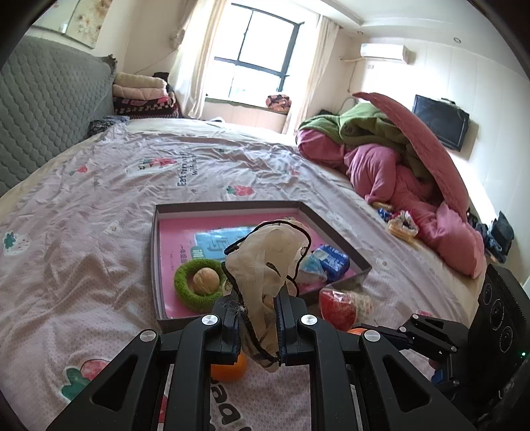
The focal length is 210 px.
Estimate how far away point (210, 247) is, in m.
0.302
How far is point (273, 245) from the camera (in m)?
0.104
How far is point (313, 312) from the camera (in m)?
0.235
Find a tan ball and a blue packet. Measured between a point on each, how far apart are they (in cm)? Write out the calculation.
Tan ball: at (205, 278), depth: about 21.3 cm
Blue packet: at (334, 261), depth: about 28.5 cm
Gap in the image plane: about 16.8 cm
Depth gap = 28.5 - 21.3 = 7.2 cm
Straight-line distance = sqrt(gap in the image plane^2 + depth gap^2) = sqrt(16.8^2 + 7.2^2) = 18.3 cm
